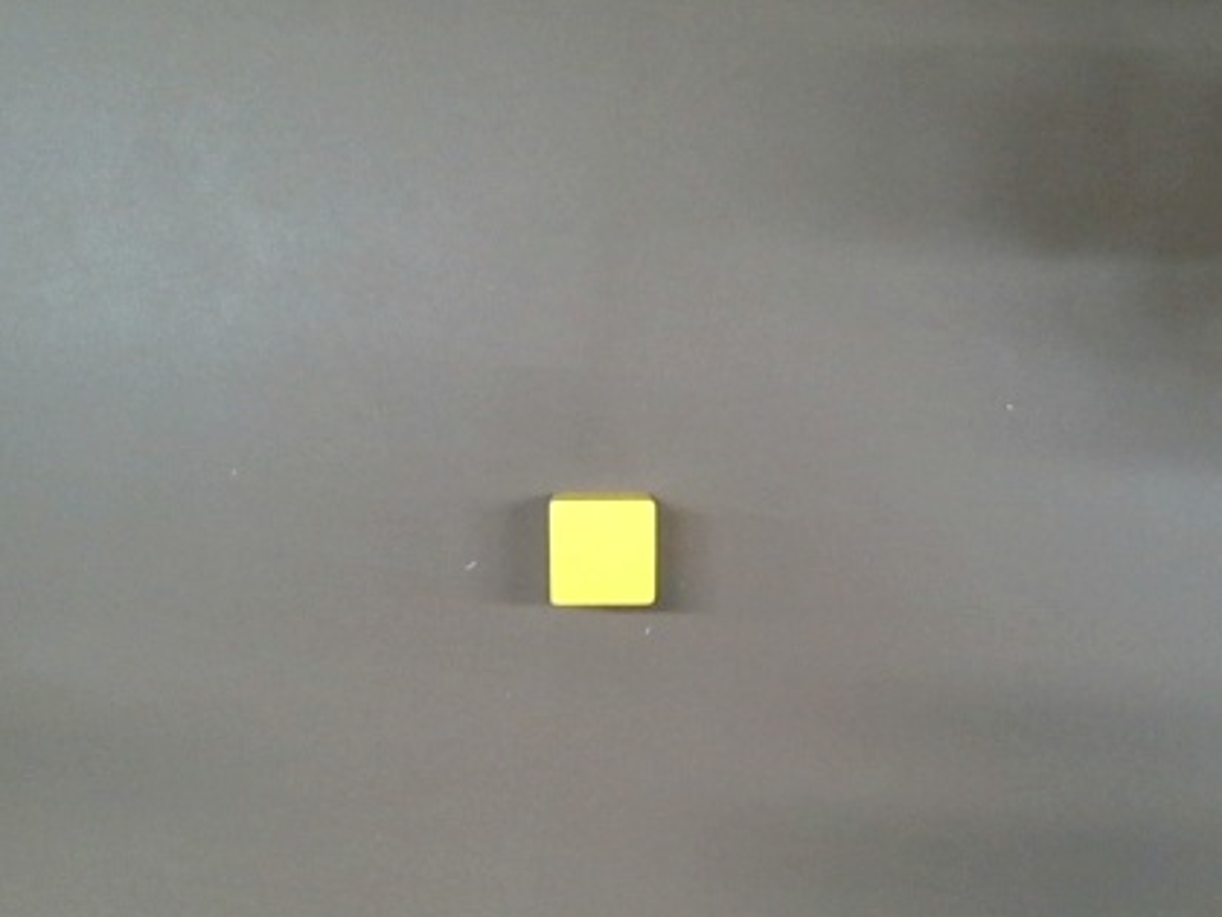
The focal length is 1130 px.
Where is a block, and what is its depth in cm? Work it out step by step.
Position in the image: (603, 537)
Edges: (602, 496), (602, 606)
Size in pixels = 606 - 496 = 110 px
Real size ≈ 5.2 cm
Depth = focal length × real size / size in pixels = 1130 × 5.2 / 110 = 53.4 cm
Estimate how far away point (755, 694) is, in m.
0.587
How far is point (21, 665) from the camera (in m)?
0.595
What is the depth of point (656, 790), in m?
0.595
